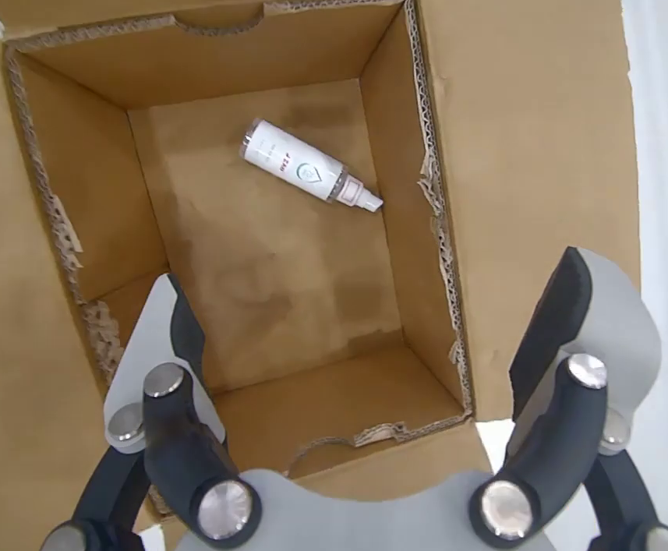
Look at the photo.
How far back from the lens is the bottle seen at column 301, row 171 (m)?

Around 0.338 meters.

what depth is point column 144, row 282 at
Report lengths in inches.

Roughly 12.8 inches.

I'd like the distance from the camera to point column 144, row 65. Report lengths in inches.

Roughly 10.4 inches from the viewpoint.

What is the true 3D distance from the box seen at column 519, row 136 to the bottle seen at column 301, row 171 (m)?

Around 0.189 meters, point to point.

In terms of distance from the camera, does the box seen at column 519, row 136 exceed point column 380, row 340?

nope

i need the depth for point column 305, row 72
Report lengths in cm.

Point column 305, row 72 sits about 32.6 centimeters away.

